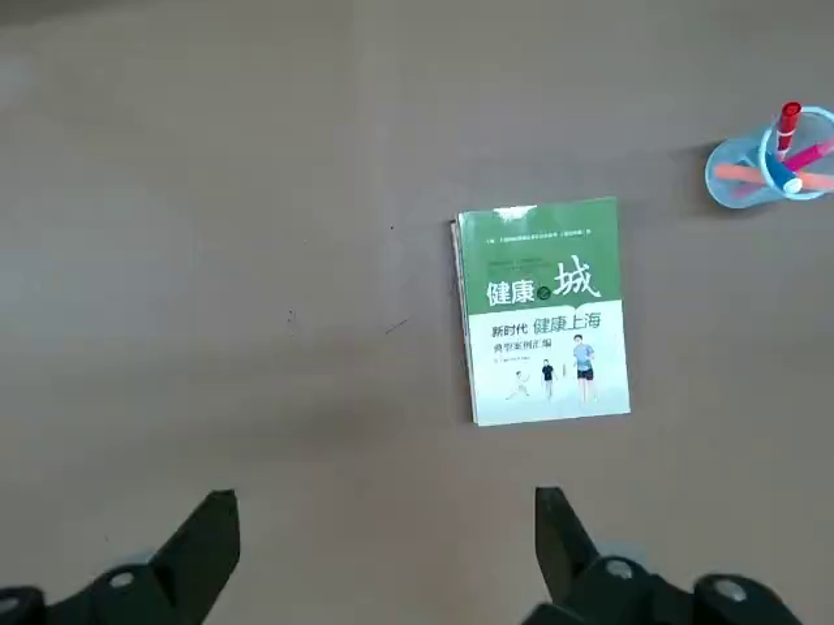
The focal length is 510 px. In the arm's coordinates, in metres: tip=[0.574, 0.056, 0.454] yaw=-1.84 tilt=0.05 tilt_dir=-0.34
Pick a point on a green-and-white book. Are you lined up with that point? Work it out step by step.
Green-and-white book: pixel (537, 266)
Where the gripper would land: (411, 336)
Gap right in the image ≈ 0.139 m
Gap up in the image ≈ 0.082 m
Image right, in the arm's axes = (cos(yaw), sin(yaw)) = (cos(-1.84), sin(-1.84)) = (-0.266, -0.964)
Image up, in the arm's axes = (-sin(yaw), cos(yaw)) = (0.964, -0.266)
Move = gap right × image right + gap up × image up = 0.139 × (-0.266, -0.964) + 0.082 × (0.964, -0.266) = (0.042, -0.156) m
New position = tip + move = (0.574, 0.056) + (0.042, -0.156) = (0.616, -0.100) m
Distance to move = √(0.042² + (-0.156)²) = 0.162 m
Lined up (within 0.02 m)? 0.162 ≥ 0.02, so no
